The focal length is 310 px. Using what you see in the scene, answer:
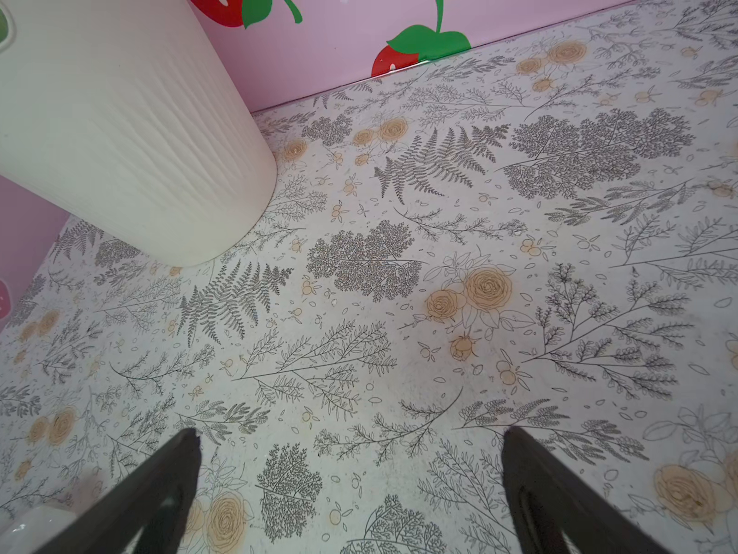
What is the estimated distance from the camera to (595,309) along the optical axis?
250 millimetres

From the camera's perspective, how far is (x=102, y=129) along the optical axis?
23.9 cm

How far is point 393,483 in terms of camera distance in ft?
0.774

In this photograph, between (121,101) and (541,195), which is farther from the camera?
(541,195)

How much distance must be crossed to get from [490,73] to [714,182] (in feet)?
0.822

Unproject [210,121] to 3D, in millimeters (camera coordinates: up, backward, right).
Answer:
(149, -306, -163)

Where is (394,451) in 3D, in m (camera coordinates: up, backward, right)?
(-0.126, -0.245, 0.018)

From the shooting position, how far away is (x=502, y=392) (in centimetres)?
24.3

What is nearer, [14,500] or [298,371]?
[298,371]

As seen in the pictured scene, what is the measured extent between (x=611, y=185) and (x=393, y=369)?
24.8cm

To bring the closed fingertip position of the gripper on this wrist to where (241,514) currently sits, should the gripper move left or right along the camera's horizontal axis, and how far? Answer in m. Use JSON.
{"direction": "left", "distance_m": 0.099}

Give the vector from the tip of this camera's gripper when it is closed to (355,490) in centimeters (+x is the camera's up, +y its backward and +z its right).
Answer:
(-10.4, -14.6, -0.5)

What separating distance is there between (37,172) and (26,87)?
7.6 centimetres

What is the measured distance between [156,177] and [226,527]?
0.978ft

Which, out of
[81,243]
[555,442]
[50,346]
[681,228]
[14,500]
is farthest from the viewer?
[81,243]

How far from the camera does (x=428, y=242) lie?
317 mm

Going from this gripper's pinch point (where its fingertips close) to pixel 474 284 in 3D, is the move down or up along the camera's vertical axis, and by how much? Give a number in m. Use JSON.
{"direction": "up", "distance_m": 0.043}

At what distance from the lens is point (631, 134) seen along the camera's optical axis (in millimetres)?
306

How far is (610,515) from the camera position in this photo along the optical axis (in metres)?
0.067

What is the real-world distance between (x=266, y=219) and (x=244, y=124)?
0.108 m

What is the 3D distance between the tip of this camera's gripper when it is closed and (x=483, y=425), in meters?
0.176

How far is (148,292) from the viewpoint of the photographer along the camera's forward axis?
0.406 meters

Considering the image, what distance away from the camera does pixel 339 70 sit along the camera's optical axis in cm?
49.5

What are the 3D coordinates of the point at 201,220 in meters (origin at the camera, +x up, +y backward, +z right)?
(0.060, -0.345, -0.194)

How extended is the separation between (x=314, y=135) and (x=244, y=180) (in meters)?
0.141

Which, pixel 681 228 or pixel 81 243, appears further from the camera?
pixel 81 243

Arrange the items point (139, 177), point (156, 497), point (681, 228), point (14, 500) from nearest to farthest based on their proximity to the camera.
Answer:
point (156, 497)
point (681, 228)
point (139, 177)
point (14, 500)
